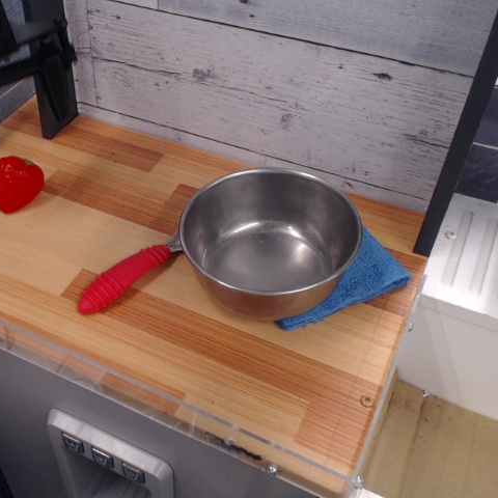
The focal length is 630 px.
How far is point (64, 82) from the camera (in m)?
0.443
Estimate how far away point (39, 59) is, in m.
0.438
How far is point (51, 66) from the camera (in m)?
0.432
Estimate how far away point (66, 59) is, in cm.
44.3
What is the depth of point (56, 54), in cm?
43.1
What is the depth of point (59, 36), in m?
0.433
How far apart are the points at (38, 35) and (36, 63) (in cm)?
2.1
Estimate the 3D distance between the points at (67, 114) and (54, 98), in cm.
1.7
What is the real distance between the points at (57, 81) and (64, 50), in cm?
2.2
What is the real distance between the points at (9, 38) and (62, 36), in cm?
3.8
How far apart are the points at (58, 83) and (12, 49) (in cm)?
3.9
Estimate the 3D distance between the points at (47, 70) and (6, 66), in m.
0.030
